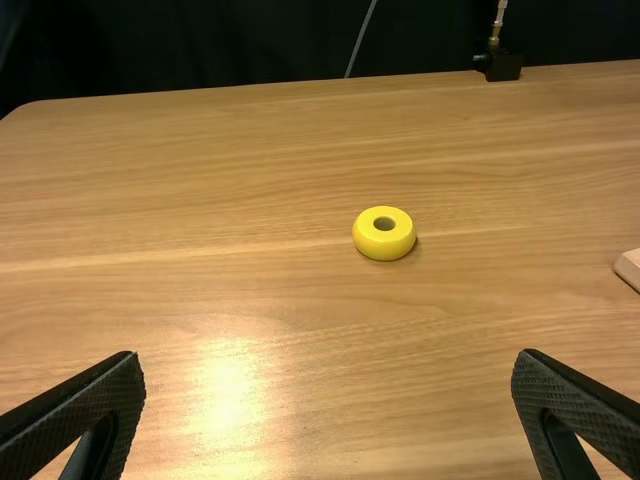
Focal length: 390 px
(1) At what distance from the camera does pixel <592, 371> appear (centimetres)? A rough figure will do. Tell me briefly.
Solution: It's 22 cm away.
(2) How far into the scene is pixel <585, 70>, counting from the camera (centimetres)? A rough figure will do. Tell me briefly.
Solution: About 56 cm.
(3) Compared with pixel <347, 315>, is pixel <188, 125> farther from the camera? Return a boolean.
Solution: true
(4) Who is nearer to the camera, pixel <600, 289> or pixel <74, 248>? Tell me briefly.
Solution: Pixel <600, 289>, I think.
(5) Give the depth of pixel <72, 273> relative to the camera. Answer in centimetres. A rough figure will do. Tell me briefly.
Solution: Approximately 30 cm.
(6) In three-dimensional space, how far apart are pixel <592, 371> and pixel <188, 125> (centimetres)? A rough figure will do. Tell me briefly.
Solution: roughly 46 cm
